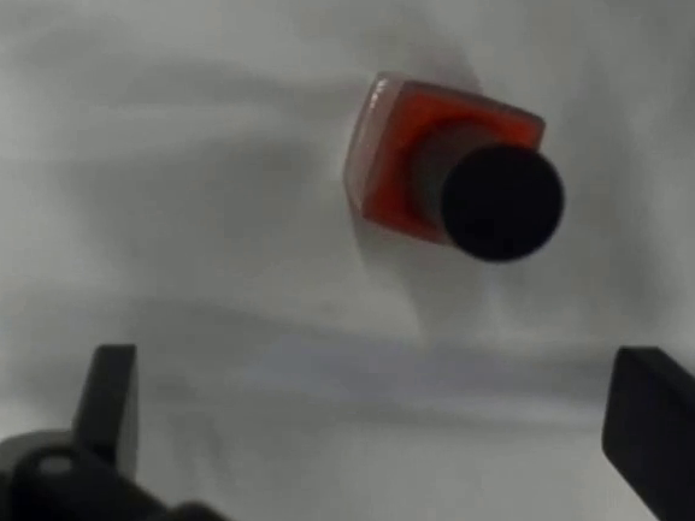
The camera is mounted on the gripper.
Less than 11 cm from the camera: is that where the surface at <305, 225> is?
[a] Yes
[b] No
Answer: b
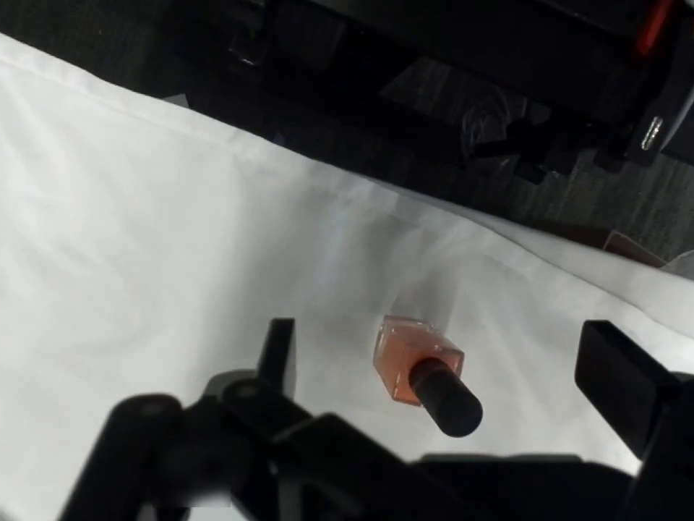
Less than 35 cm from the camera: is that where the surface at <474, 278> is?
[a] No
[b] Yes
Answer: b
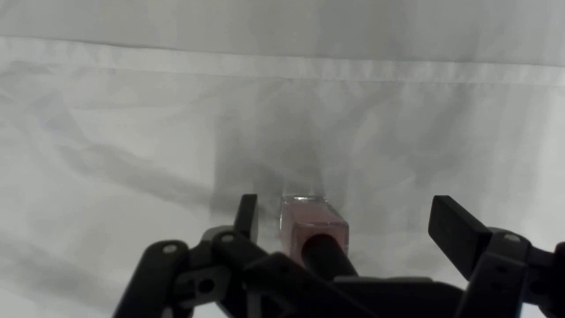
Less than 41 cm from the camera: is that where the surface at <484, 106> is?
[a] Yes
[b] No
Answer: a
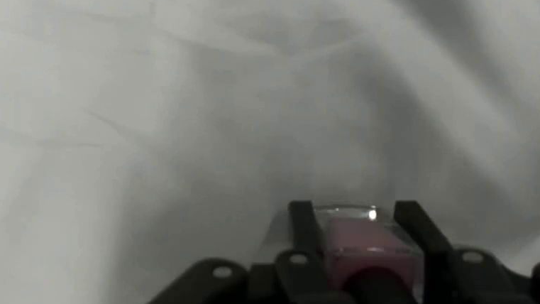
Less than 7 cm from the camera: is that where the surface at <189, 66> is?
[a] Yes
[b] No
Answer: b
